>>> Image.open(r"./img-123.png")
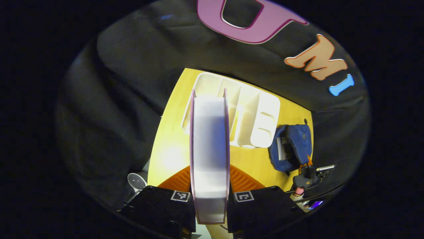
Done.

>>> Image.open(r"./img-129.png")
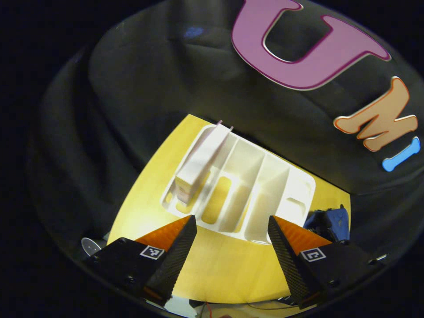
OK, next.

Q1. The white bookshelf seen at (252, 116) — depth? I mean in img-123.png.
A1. 0.399 m

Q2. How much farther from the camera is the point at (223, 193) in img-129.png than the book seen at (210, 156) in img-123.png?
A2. 0.334 m

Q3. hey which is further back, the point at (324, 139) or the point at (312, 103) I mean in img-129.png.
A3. the point at (324, 139)

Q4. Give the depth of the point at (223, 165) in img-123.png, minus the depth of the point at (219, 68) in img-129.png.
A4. -0.182 m

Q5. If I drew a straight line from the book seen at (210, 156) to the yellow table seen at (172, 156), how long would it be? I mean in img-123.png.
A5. 0.367 m

